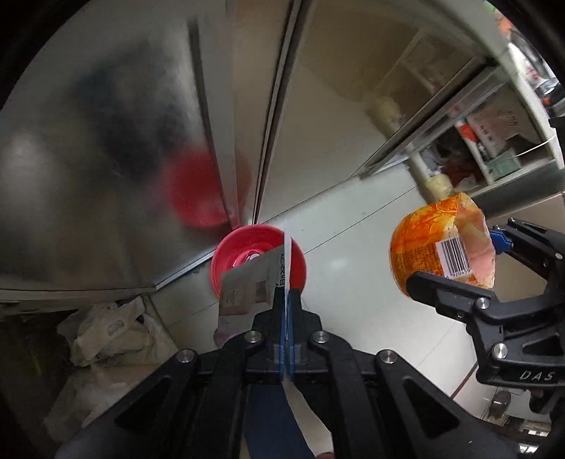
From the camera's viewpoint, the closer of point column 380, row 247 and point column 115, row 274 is point column 115, row 274.
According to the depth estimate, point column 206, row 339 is 22.9 in from the camera.
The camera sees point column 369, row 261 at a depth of 29.5 in.
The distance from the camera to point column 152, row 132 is 4.2 in.
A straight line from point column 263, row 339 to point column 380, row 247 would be 31.0 in long.
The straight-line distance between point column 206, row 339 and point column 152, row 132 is 24.9 in.
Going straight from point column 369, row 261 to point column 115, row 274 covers 29.9 in.
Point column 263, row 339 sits 3.0 in from the camera.
